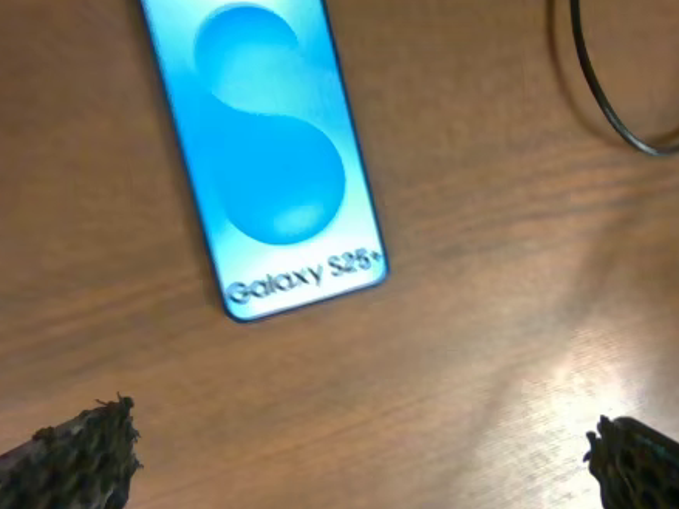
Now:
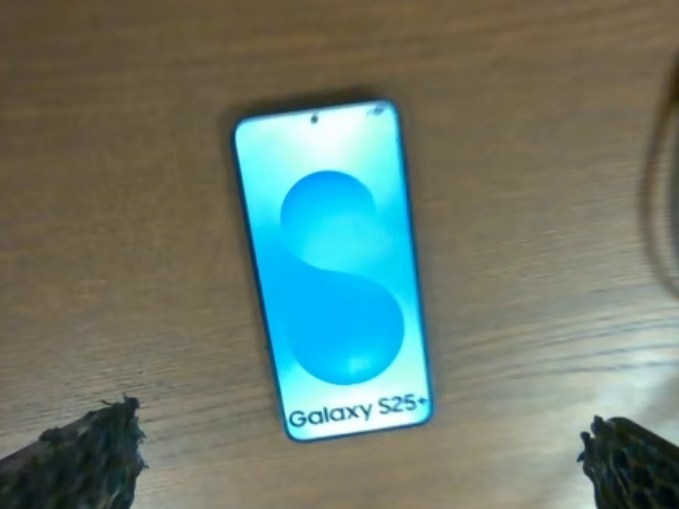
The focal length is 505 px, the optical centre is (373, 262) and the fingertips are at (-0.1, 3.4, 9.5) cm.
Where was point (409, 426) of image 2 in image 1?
[365, 288]
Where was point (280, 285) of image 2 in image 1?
[204, 133]
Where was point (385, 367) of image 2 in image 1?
[330, 219]
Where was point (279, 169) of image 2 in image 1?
[185, 3]
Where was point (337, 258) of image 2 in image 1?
[263, 99]
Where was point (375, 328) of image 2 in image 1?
[313, 176]
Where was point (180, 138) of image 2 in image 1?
out of view
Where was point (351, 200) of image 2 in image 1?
[270, 34]
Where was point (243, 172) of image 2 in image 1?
[147, 9]
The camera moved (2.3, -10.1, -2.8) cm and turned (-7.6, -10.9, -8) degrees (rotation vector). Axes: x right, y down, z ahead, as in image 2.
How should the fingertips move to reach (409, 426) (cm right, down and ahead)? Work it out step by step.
In image 1: (365, 288)
Lens distortion: small
Without the rotation = (365, 288) rotated by (7.6, 10.9, 8) degrees = (463, 226)
Shift in y = 226 - 426 = -200 px
Pixels from centre = 226 - 262 = -36 px
Depth = (focal length · move down - pixels from centre · move ahead) / shift = (505 · (-10.1) - (-36) · (-2.8)) / (-200) = (-5100.5 - 100.8) / (-200) = -5201.3 / (-200) = 26.0 cm
Right of the camera = (x - centre x) · depth / focal length = (409 - 373) · 26.0 / 505 = 1.9 cm
Down from the camera = (y - centre y) · depth / focal length = (426 - 262) · 26.0 / 505 = 8.4 cm
Offset = (right, down, depth) - fingertips = (1.9, 8.4, 26.0) - (-0.1, 3.4, 9.5) = (2.0, 5.0, 16.5) cm
Would closing now pinch that exact spot? no
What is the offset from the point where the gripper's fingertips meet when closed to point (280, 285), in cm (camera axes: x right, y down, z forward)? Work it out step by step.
In image 1: (204, 133)
Lens distortion: small
Without the rotation = (204, 133) rotated by (7.6, 10.9, 8) degrees = (324, 50)
Shift in y = 50 - 285 = -235 px
Pixels from centre = 50 - 262 = -212 px
Depth = (focal length · move down - pixels from centre · move ahead) / shift = (505 · (-10.1) - (-212) · (-2.8)) / (-235) = (-5100.5 - 593.6) / (-235) = -5694.1 / (-235) = 24.2 cm
Right of the camera = (x - centre x) · depth / focal length = (280 - 373) · 24.2 / 505 = -4.5 cm
Down from the camera = (y - centre y) · depth / focal length = (285 - 262) · 24.2 / 505 = 1.1 cm
Offset = (right, down, depth) - fingertips = (-4.5, 1.1, 24.2) - (-0.1, 3.4, 9.5) = (-4.4, -2.3, 14.7) cm
Would closing now pinch that exact spot? no
